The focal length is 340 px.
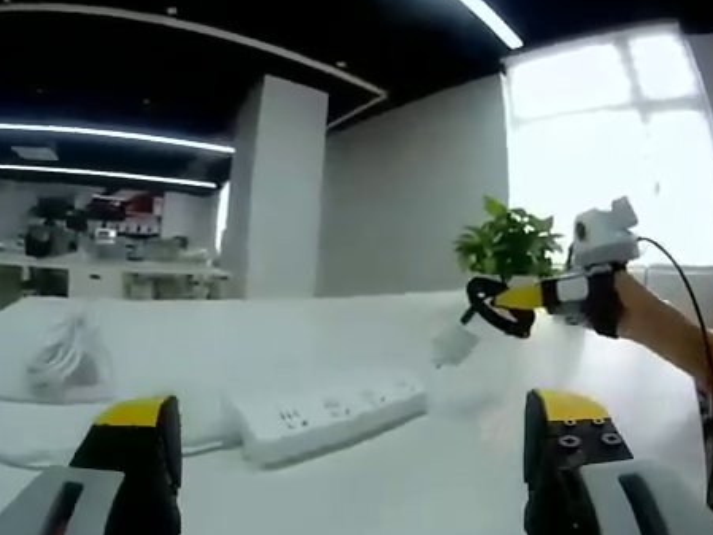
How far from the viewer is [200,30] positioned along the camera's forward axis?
2077mm

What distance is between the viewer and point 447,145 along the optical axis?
2795 millimetres

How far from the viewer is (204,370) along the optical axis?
422 millimetres

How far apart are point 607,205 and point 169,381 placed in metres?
2.469

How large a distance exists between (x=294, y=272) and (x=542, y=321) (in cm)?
243.1

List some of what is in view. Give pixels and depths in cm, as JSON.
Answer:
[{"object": "small white charger", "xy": [453, 345], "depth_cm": 35.6}, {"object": "white desk", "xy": [426, 526], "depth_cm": 16.9}, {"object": "white pillar", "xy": [273, 200], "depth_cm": 284.7}, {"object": "potted green plant", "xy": [512, 240], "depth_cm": 94.2}, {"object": "white power strip", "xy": [329, 415], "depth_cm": 28.3}]

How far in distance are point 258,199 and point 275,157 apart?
419mm

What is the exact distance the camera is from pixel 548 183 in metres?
2.136

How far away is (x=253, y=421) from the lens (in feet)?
0.828

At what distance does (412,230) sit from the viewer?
309.8 cm

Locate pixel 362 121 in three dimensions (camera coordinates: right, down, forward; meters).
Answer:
(0.082, -1.677, 3.629)

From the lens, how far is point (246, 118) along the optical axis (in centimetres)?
289.6

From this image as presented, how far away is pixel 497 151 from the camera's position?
7.975ft

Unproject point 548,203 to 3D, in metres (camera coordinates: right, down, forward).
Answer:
(1.407, -0.438, 2.143)

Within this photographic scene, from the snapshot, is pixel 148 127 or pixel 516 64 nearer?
pixel 516 64

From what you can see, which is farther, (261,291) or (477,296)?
(261,291)

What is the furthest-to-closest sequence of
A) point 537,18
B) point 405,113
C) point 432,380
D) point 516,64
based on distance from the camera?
point 405,113, point 516,64, point 537,18, point 432,380

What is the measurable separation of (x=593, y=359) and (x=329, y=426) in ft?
1.640
